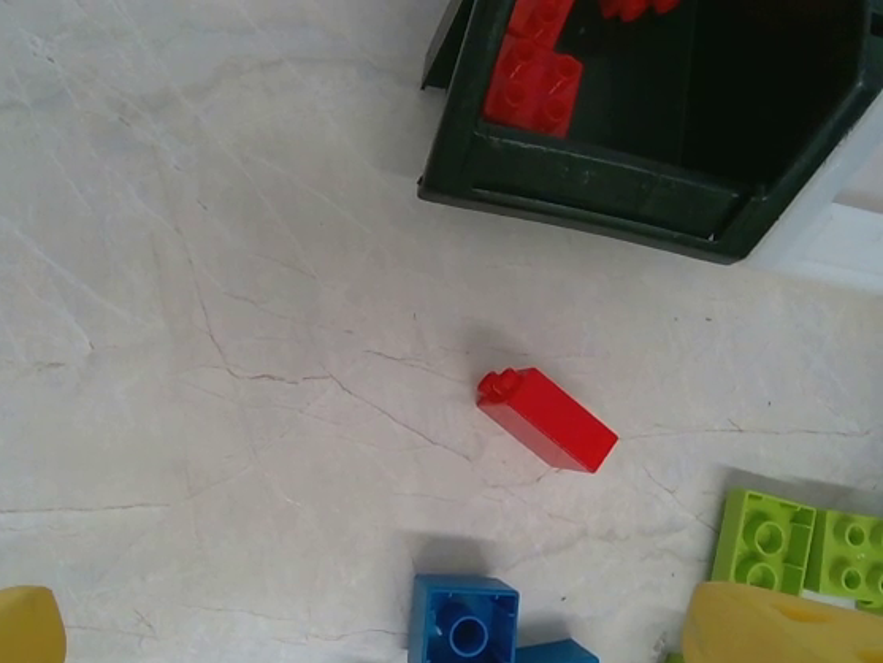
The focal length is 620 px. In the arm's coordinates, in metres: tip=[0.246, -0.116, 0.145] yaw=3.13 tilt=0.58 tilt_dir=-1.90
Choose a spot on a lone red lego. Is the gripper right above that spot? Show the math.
Lone red lego: at (546, 419)
Spot straight below the gripper: (295, 518)
Error right in the image ≈ 0.079 m
Error up in the image ≈ 0.033 m
Image right, in the arm's axes = (cos(yaw), sin(yaw)) = (cos(3.13), sin(3.13)) = (-1.000, 0.012)
Image up, in the arm's axes = (-sin(yaw), cos(yaw)) = (-0.012, -1.000)
Move = error right * image right + error up * image up = 0.079 * (-1.000, 0.012) + 0.033 * (-0.012, -1.000) = (-0.079, -0.032) m
Target = tip + move = (0.246, -0.116) + (-0.079, -0.032) = (0.167, -0.148) m
Distance to move = sqrt((-0.079)^2 + (-0.032)^2) = 0.085 m
Lined up (within 0.02 m)? 0.085 >= 0.02, so no
